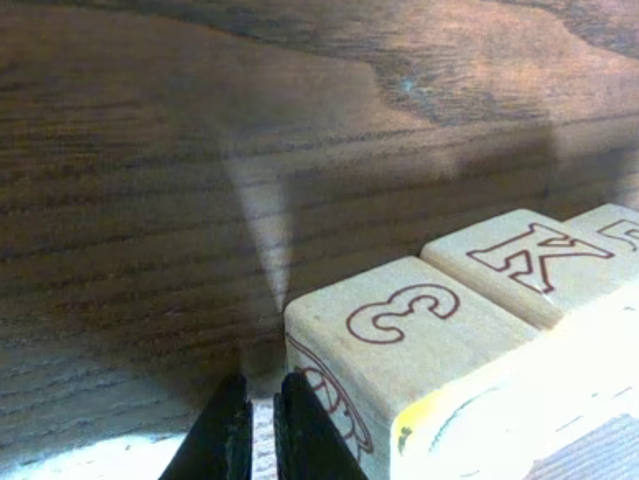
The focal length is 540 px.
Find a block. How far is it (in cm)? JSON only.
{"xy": [582, 289], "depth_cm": 8.6}
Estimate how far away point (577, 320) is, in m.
0.082
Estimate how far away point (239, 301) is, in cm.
9.0
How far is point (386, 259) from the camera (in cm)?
10.2
